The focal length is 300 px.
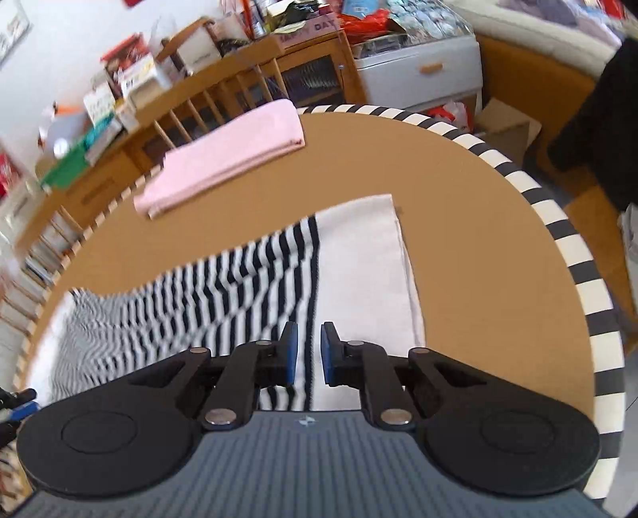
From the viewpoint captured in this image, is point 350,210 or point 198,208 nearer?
point 350,210

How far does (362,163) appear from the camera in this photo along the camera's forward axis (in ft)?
1.013

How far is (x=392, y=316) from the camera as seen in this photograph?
7.58 inches

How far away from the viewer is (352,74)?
80.7 cm

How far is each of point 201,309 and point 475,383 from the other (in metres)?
0.223

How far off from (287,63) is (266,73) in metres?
0.096

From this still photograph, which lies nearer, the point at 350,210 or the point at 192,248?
the point at 350,210

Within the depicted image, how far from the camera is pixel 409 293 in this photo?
0.200m

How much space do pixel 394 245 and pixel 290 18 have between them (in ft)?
2.534

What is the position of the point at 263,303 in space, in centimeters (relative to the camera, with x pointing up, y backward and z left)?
(-3.0, -23.0, 3.8)

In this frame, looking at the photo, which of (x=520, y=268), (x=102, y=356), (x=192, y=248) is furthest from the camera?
(x=192, y=248)

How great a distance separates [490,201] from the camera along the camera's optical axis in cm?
22.2

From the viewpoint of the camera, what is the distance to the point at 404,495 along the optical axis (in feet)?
0.117

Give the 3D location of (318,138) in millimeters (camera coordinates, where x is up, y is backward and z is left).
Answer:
(173, -380, -9)

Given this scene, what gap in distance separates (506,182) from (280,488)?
290 mm

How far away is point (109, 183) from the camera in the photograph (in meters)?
0.823

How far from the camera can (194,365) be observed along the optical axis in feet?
0.243
